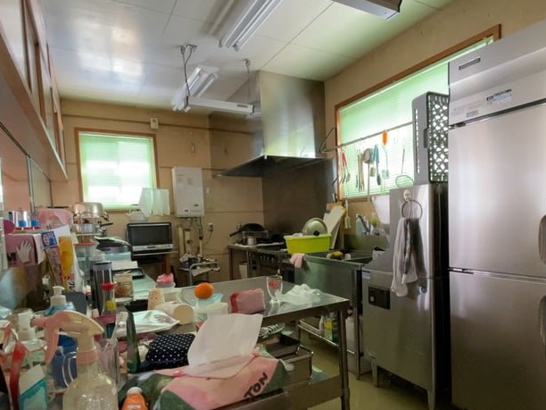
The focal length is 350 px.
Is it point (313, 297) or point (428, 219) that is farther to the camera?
point (428, 219)

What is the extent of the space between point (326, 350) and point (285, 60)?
2864mm

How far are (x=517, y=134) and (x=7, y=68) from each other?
6.61 feet

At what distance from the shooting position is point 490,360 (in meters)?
1.62

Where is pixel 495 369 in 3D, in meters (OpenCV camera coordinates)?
(1.19, 0.87, 1.59)

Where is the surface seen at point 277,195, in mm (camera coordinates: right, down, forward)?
(127, -100, 4911)

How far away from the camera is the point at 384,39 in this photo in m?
3.20

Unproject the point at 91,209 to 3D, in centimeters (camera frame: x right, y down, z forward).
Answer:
(-150, 7, 322)

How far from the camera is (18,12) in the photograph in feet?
4.81

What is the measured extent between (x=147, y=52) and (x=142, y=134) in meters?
1.58

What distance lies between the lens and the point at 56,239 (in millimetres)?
1381

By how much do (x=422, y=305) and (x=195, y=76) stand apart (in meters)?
2.84

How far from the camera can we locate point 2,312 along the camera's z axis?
1.42 m

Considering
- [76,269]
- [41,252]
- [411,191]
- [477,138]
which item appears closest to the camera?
[41,252]

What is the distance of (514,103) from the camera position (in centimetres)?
160

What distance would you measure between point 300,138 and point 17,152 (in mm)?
2442

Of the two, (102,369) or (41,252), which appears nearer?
(102,369)

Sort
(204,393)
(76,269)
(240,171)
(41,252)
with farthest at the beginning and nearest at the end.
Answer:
(240,171) > (76,269) > (41,252) > (204,393)

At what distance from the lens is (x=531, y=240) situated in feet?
4.84

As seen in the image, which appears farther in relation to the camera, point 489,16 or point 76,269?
point 489,16

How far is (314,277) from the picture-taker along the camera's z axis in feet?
10.1

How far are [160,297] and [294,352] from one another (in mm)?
641

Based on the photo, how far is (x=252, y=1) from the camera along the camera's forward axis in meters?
2.35
